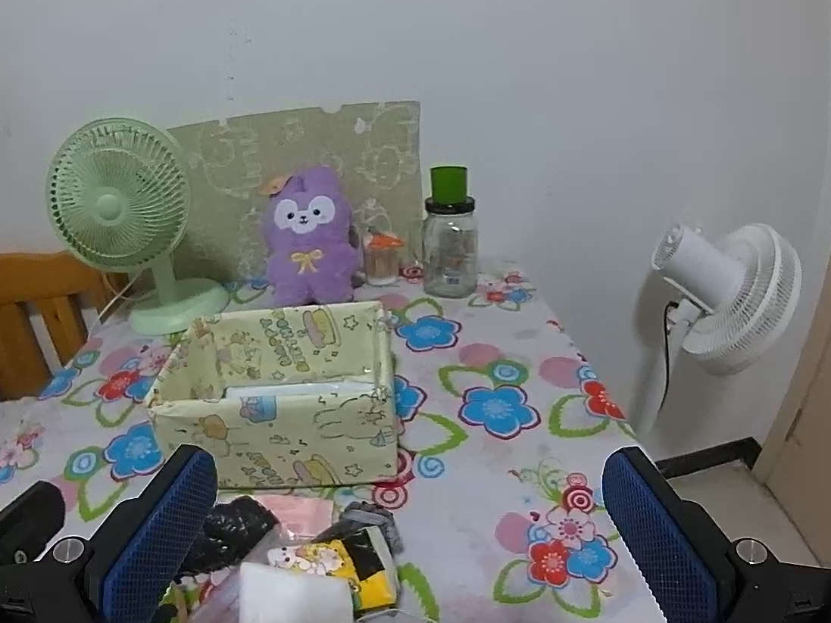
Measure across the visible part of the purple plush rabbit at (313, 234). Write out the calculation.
True size ~ 12.6 cm
Edges: (266, 240), (349, 231)
Size in the image = sqrt((349 - 266)**2 + (240 - 231)**2) = 83 px
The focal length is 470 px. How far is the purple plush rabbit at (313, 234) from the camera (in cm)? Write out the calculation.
Distance = focal length * true size / size in the image = 470 * 12.6 / 83 = 71.3 cm
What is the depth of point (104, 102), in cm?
61.9
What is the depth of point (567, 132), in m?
0.722
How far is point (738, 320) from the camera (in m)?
0.621
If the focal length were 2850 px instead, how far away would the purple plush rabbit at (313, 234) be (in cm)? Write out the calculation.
Distance = focal length * true size / size in the image = 2850 * 12.6 / 83 = 432.7 cm
